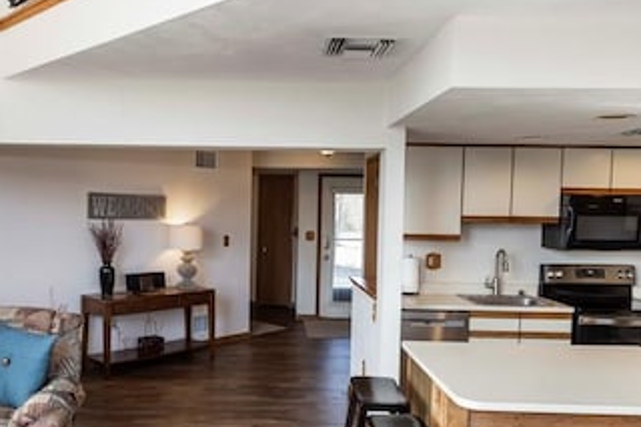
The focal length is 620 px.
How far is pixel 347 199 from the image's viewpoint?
8.63 meters

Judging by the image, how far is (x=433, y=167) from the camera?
200 inches

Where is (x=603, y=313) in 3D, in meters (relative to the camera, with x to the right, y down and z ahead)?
(2.06, 0.75, 4.80)

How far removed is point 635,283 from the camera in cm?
536

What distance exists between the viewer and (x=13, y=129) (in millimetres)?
3782

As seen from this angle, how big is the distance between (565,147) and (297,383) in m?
2.91

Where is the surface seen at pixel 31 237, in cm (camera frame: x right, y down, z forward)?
(-261, 22, 530)

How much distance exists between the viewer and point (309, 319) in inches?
329

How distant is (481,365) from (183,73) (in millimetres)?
2358

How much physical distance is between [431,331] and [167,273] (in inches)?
119

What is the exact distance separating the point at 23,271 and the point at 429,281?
355cm

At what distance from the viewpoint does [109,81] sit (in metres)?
3.86

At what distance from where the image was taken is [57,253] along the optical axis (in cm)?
545

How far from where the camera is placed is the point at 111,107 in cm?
389

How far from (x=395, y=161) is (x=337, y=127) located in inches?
17.2

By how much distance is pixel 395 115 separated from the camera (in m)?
3.83

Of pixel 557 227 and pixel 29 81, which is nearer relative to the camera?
pixel 29 81

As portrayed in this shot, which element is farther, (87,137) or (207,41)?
(87,137)

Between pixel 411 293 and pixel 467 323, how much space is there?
1.71 feet

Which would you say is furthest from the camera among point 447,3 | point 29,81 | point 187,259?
point 187,259

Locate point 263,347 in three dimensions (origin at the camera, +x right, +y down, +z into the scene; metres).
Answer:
(-0.64, 1.47, 6.64)

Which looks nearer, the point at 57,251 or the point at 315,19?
the point at 315,19

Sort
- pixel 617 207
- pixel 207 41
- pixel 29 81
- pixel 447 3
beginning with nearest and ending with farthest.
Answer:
pixel 447 3 < pixel 207 41 < pixel 29 81 < pixel 617 207
